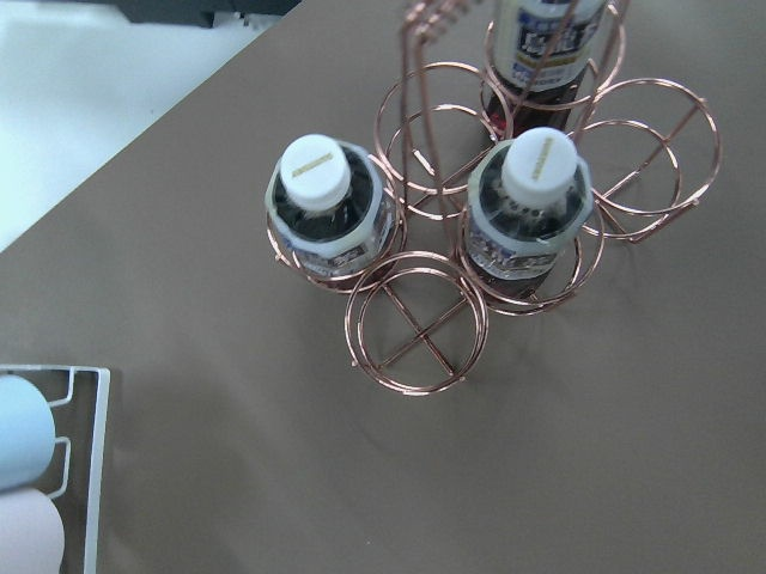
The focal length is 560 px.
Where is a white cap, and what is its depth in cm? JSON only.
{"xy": [315, 172], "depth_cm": 29.4}
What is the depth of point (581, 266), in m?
0.448
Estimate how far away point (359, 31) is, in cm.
49.8
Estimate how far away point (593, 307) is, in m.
0.442
